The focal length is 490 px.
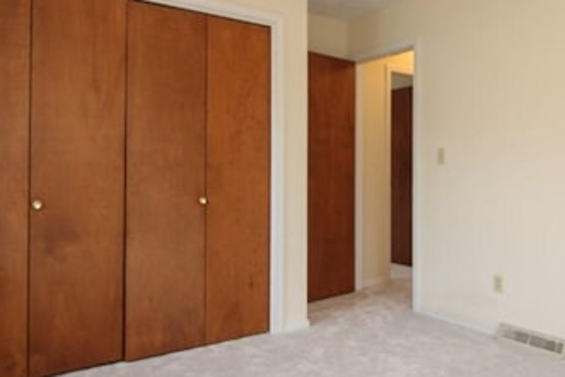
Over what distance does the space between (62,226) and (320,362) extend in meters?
1.56

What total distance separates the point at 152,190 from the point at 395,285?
103 inches

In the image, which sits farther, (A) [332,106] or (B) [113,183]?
(A) [332,106]

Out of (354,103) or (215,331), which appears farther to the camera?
(354,103)

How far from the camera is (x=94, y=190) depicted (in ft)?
9.23

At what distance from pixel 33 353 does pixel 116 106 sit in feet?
4.43

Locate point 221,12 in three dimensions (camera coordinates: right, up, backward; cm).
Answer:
(-36, 109, -310)

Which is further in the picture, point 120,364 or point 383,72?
point 383,72

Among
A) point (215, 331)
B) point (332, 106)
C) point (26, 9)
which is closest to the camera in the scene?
point (26, 9)

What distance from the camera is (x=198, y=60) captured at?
3.05 m

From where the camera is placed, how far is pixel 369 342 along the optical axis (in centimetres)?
304

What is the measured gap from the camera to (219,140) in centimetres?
314

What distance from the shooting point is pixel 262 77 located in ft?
10.7

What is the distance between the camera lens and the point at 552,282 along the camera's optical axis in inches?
109

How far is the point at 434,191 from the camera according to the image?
3588 millimetres

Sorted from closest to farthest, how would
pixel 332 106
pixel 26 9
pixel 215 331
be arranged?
1. pixel 26 9
2. pixel 215 331
3. pixel 332 106

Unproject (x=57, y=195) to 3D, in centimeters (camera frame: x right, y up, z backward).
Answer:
(-115, -3, -272)

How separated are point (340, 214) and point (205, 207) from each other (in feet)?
4.97

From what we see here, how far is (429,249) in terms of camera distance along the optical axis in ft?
11.9

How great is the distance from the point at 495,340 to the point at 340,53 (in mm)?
2787

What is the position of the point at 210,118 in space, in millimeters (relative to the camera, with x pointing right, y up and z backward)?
(-422, 434, -3099)

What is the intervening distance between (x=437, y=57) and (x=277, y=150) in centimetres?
142

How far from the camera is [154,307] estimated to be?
2974 millimetres
